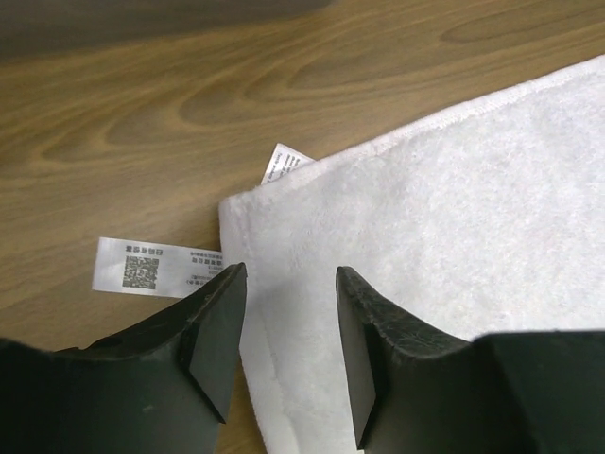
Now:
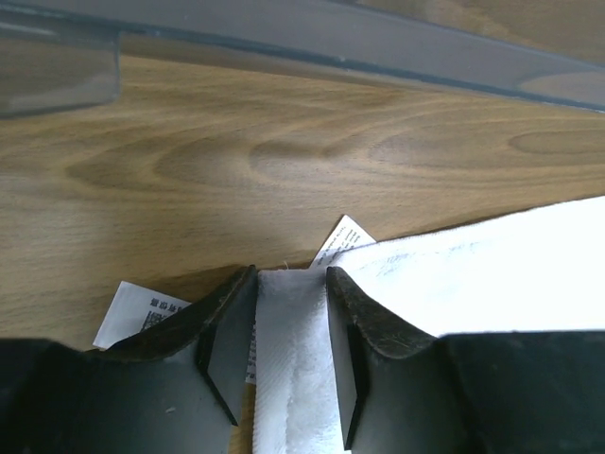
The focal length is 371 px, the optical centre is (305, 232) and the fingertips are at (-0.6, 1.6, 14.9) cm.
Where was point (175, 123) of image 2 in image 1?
[113, 101]
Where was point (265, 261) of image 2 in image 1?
[216, 195]
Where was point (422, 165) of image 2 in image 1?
[347, 82]
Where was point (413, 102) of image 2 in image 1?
[322, 29]
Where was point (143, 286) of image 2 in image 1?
[119, 238]
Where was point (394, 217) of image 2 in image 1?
[330, 134]
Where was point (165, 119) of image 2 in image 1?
[105, 100]
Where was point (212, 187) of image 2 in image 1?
[156, 144]
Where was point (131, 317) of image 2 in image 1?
[115, 265]
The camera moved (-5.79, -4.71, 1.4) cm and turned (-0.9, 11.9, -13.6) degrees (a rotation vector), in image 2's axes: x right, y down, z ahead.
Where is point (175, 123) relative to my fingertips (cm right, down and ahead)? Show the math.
Match in image 1: (113, 101)
Lens distortion: small
Without the rotation = (113, 101) rotated by (0.9, -11.9, 13.6) degrees = (46, 19)
Shift in x = 46 - 175 = -129 px
Pixels from centre = 46 - 305 = -259 px
Depth = (focal length × move right - pixels from centre × move ahead) / shift = (371 × (-5.79) - (-259) × 1.4) / (-129) = (-2148.09 - (-362.6)) / (-129) = -1785.49 / (-129) = 13.8 cm
Right of the camera = (x - centre x) × depth / focal length = (175 - 305) × 13.8 / 371 = -4.8 cm
Down from the camera = (y - centre y) × depth / focal length = (123 - 232) × 13.8 / 371 = -4.1 cm
Offset = (right, down, depth) - fingertips = (-4.8, -4.1, 13.8) - (-0.6, 1.6, 14.9) = (-4.2, -5.7, -1.1) cm
Between the fingers? no
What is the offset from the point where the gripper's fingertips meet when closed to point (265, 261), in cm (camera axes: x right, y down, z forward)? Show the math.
Match in image 1: (216, 195)
Lens distortion: small
Without the rotation = (216, 195) rotated by (0.9, -11.9, 13.6) degrees = (143, 155)
Shift in x = 143 - 265 = -122 px
Pixels from centre = 143 - 305 = -162 px
Depth = (focal length × move right - pixels from centre × move ahead) / shift = (371 × (-5.79) - (-162) × 1.4) / (-122) = (-2148.09 - (-226.8)) / (-122) = -1921.29 / (-122) = 15.7 cm
Right of the camera = (x - centre x) × depth / focal length = (265 - 305) × 15.7 / 371 = -1.7 cm
Down from the camera = (y - centre y) × depth / focal length = (261 - 232) × 15.7 / 371 = 1.2 cm
Offset = (right, down, depth) - fingertips = (-1.7, 1.2, 15.7) - (-0.6, 1.6, 14.9) = (-1.1, -0.4, 0.8) cm
Between the fingers? maybe
